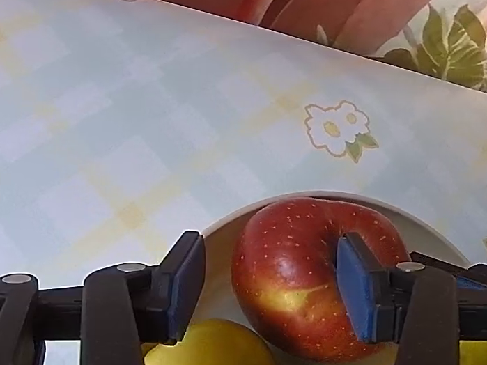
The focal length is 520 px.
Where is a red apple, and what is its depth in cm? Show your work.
Location: (284, 258)
Endpoints: (285, 352), (339, 201)
Size in the image = √((339 - 285)² + (352 - 201)²) = 160 px
Real size ≈ 5.5 cm
Distance = focal length · real size / size in the image = 520 · 5.5 / 160 = 17.9 cm
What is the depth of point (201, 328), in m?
0.156
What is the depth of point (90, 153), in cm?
21.5
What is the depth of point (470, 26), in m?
0.468
